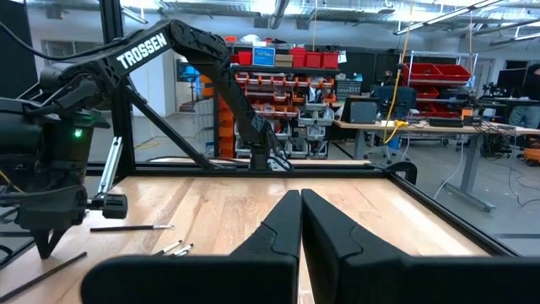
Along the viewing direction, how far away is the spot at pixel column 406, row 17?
454 centimeters
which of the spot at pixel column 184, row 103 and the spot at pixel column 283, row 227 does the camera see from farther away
the spot at pixel column 184, row 103
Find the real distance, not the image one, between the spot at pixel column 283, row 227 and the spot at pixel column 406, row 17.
551 centimeters
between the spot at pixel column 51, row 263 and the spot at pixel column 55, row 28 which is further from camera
the spot at pixel column 55, row 28
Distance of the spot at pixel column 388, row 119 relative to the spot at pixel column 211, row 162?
197 centimeters
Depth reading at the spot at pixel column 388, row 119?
232 centimeters
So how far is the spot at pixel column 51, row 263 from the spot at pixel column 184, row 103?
474 centimeters
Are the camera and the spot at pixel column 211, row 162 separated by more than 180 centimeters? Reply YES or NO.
NO
